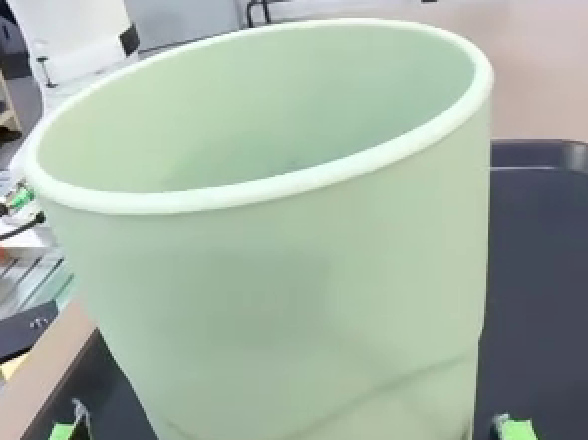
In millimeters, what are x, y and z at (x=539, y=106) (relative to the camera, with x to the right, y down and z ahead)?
(176, -82, 497)

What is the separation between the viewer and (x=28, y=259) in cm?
72.7

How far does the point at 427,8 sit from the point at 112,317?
71.9cm

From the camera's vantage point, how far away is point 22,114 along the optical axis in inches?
142.19

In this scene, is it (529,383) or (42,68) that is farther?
(42,68)

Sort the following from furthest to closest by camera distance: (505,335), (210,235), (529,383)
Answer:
(505,335), (529,383), (210,235)

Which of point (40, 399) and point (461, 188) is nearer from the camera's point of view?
point (461, 188)

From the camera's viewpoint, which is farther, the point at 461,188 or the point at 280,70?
the point at 280,70

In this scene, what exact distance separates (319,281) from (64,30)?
613 millimetres

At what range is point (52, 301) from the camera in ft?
2.069

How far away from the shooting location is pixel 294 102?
0.165 meters

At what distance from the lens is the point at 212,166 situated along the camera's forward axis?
17.0 centimetres

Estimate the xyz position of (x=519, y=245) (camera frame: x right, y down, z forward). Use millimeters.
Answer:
(112, 13, 350)

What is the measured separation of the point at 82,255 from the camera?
0.113 m

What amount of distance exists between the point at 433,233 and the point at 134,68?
0.081 meters

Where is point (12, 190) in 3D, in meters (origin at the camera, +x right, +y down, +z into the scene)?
(-0.292, -0.032, 0.717)

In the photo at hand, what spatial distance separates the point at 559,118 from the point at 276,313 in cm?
42.1

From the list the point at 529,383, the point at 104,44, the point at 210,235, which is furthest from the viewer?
the point at 104,44

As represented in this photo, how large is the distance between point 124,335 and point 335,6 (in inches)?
150.37

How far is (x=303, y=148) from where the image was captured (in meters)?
0.169

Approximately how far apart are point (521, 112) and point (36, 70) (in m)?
0.467

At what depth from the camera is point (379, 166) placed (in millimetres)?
98

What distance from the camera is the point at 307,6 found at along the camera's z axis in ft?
12.350
